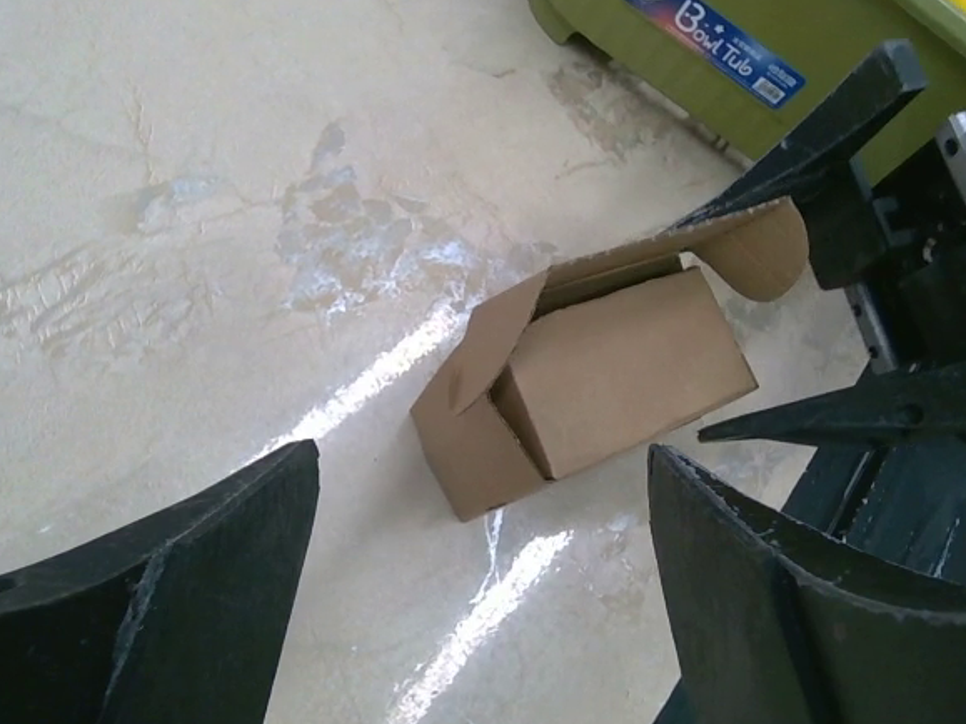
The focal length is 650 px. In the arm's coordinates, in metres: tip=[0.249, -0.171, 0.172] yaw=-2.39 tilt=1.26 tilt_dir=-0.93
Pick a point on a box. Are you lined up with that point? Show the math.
Box: pixel (606, 387)
Spot straight below the gripper: (373, 540)
Gap right in the image ~ 0.067 m
Gap up in the image ~ 0.047 m
Image right, in the arm's axes = (cos(yaw), sin(yaw)) = (cos(-2.39), sin(-2.39)) = (-0.731, -0.683)
Image up, in the arm's axes = (-sin(yaw), cos(yaw)) = (0.683, -0.731)
Move = gap right * image right + gap up * image up = 0.067 * (-0.731, -0.683) + 0.047 * (0.683, -0.731) = (-0.017, -0.080) m
Target = tip + move = (0.249, -0.171) + (-0.017, -0.080) = (0.232, -0.251) m
Distance to move = sqrt((-0.017)**2 + (-0.080)**2) = 0.082 m
Lined up (within 0.02 m)? 0.082 >= 0.02, so no
